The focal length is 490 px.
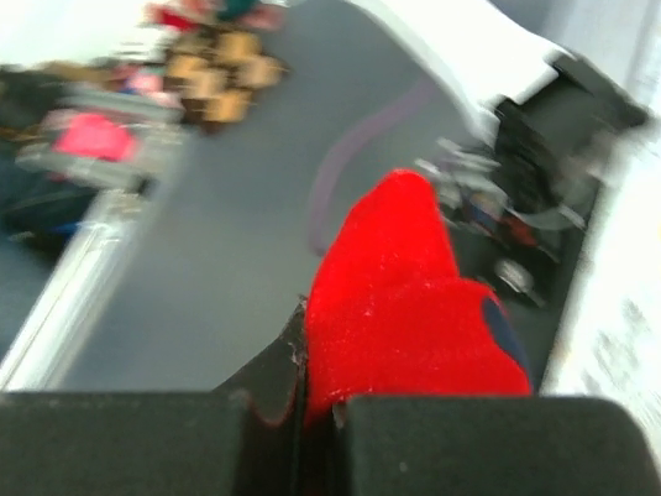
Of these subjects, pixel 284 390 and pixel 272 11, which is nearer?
pixel 284 390

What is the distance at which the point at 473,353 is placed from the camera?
3.10 inches

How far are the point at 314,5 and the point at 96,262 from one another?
0.45 metres

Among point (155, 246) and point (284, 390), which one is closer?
point (284, 390)

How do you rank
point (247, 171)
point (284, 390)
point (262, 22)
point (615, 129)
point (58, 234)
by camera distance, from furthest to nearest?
point (58, 234), point (262, 22), point (247, 171), point (615, 129), point (284, 390)

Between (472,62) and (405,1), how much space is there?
0.07 metres

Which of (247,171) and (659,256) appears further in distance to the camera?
(247,171)

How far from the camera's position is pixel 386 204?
110 mm

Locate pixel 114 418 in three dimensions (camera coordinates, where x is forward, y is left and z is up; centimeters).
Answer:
(3.3, 1.5, -1.2)

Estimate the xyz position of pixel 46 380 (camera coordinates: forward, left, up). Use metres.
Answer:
(0.569, 0.340, -0.158)

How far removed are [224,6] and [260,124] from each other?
0.14 meters

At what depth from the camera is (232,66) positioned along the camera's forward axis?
577mm

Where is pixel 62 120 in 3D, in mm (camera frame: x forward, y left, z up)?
(761, 429, 203)

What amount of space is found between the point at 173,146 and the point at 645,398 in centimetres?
57.9

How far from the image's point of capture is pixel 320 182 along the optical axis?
527 mm

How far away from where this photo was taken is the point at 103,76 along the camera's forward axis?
178.8 centimetres

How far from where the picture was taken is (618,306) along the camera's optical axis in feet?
1.23

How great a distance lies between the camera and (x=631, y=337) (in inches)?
14.25

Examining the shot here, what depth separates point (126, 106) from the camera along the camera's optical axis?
2.243ft

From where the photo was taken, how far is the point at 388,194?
0.11m

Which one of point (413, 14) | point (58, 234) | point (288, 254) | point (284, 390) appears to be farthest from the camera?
point (58, 234)

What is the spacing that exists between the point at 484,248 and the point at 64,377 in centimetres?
48.8

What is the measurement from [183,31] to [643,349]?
22.55 inches
